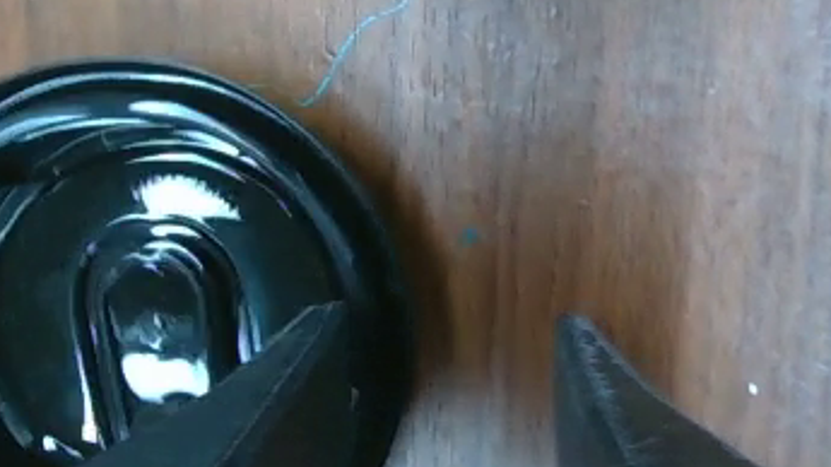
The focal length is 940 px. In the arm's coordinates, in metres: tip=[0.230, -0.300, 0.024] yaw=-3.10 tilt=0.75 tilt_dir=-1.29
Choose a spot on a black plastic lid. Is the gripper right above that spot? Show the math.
Black plastic lid: at (87, 244)
Where the gripper would land: (467, 314)
Error right in the picture ≈ -0.063 m
Error up in the picture ≈ 0.012 m
Picture right, in the arm's axes = (cos(yaw), sin(yaw)) = (cos(-3.10), sin(-3.10)) = (-0.999, -0.042)
Picture up, in the arm's axes = (-sin(yaw), cos(yaw)) = (0.042, -0.999)
Move = error right × picture right + error up × picture up = -0.063 × (-0.999, -0.042) + 0.012 × (0.042, -0.999) = (0.063, -0.009) m
New position = tip + move = (0.230, -0.300) + (0.063, -0.009) = (0.293, -0.309) m
Distance to move = √(0.063² + (-0.009)²) = 0.064 m
Lined up (within 0.02 m)? 0.064 ≥ 0.02, so no
